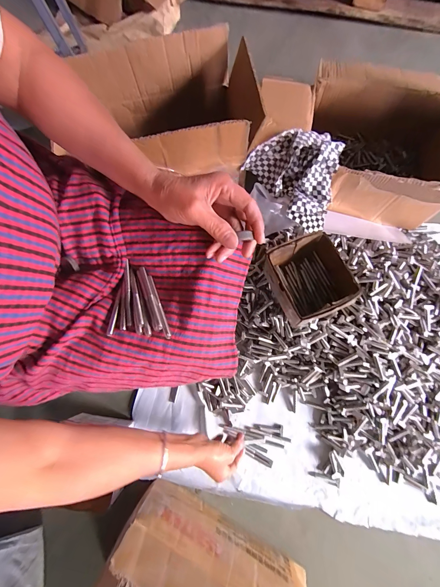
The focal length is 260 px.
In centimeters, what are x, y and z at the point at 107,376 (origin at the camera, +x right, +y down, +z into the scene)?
(-13.8, 10.2, 32.4)

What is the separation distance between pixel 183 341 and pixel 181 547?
0.372 m

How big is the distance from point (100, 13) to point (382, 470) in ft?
4.949

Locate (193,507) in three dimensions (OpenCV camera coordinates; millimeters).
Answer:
(-52, 418, 516)

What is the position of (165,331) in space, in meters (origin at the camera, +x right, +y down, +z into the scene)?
(-0.062, 0.043, 0.297)

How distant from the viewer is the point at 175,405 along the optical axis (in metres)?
0.618

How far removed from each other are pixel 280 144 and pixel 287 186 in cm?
10.1

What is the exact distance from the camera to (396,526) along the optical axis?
544 mm

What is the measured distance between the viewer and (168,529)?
43.8cm

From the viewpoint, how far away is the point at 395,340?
1.848 feet

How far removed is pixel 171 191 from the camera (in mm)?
272

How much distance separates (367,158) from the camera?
0.696m

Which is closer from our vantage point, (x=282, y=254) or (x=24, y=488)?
(x=24, y=488)

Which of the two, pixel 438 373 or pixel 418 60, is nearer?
pixel 438 373

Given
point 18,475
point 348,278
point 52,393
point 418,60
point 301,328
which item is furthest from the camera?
point 418,60

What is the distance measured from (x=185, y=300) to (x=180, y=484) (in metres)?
0.472

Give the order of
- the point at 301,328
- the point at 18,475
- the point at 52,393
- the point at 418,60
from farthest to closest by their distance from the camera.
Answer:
the point at 418,60 → the point at 301,328 → the point at 52,393 → the point at 18,475

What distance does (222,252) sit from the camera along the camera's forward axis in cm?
30.2

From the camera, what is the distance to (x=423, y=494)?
0.555 metres

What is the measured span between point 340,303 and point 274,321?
16.3 centimetres

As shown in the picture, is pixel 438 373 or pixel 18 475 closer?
pixel 18 475

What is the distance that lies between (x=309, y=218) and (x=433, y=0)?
3.276 ft

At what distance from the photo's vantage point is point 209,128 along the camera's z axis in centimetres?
47.2
